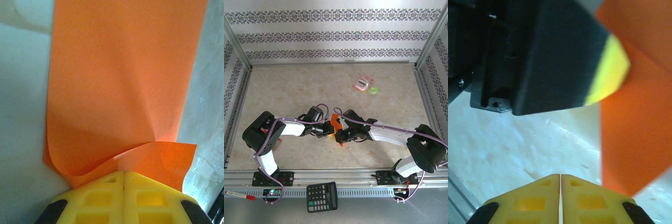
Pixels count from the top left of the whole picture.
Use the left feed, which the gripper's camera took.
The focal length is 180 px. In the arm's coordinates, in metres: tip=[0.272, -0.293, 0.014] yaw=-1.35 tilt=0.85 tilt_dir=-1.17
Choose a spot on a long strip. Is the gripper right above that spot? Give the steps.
Long strip: at (120, 84)
Where the gripper would land: (119, 178)
Gap right in the picture: about 0.000 m
Gap up in the picture: about 0.049 m
Picture right, in the arm's axes = (cos(yaw), sin(yaw)) = (cos(-1.35), sin(-1.35)) = (0.219, -0.976)
Picture up, in the arm's axes = (-sin(yaw), cos(yaw)) = (0.976, 0.219)
Move = gap right * picture right + gap up * picture up = 0.000 * (0.219, -0.976) + 0.049 * (0.976, 0.219) = (0.048, 0.011) m
Goal = tip + move = (0.272, -0.293) + (0.048, 0.011) = (0.320, -0.282) m
Distance to move = sqrt(0.048^2 + 0.011^2) = 0.049 m
Lined up (within 0.02 m)? 0.049 >= 0.02, so no
